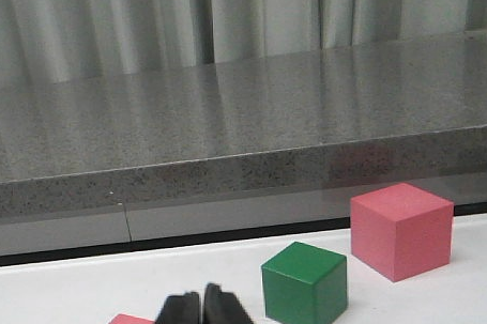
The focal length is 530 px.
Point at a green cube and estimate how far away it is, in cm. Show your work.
Pixel: (304, 277)
Edge pixels: (262, 276), (347, 300)
Apparent size = √((347 − 262)² + (300 − 276)²) = 88 px
True size ≈ 7.1 cm
Distance = focal length × true size / apparent size = 530 × 7.1 / 88 = 42.8 cm
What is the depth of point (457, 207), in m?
0.541
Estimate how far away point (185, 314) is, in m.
0.100
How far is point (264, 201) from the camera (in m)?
0.543
